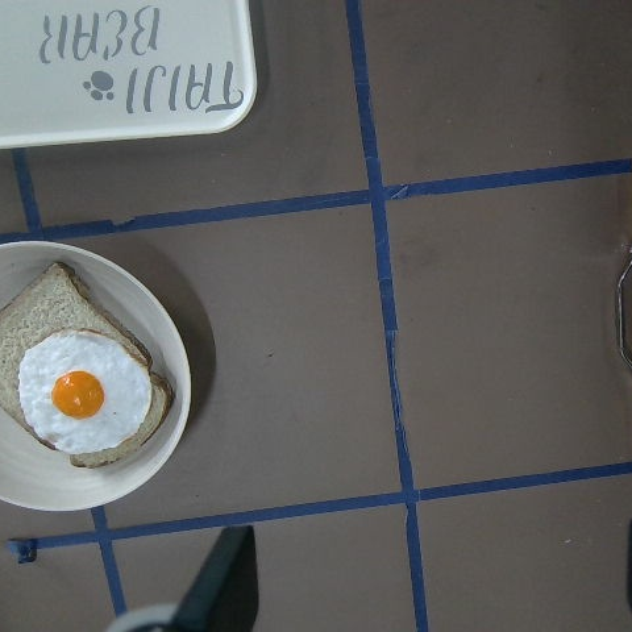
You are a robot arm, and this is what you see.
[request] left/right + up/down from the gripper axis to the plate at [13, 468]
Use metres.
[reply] 0.30 m left and 0.09 m down
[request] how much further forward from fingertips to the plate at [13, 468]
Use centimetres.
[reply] 29 cm
